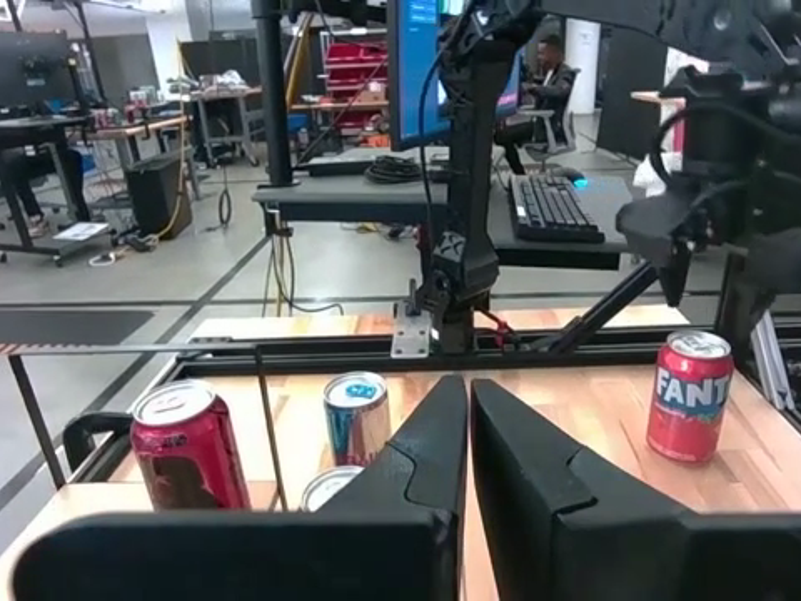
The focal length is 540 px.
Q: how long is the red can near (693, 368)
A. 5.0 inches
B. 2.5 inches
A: A.
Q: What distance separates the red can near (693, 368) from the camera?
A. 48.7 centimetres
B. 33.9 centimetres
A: A.
